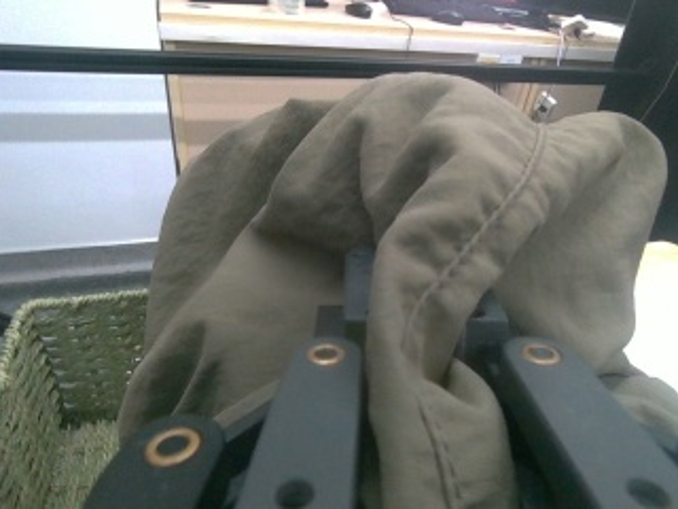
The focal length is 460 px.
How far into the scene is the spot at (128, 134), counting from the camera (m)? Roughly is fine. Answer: Maybe 1.29 m.
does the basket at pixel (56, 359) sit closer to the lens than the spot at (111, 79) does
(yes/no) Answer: yes
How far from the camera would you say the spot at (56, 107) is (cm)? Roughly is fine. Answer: Close to 120 cm.
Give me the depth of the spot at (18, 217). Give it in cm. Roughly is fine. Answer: I'd estimate 134 cm.
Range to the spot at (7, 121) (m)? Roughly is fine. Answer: Maybe 1.20 m.
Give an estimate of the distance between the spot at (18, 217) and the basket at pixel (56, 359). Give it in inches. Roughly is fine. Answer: It comes to 49 in.
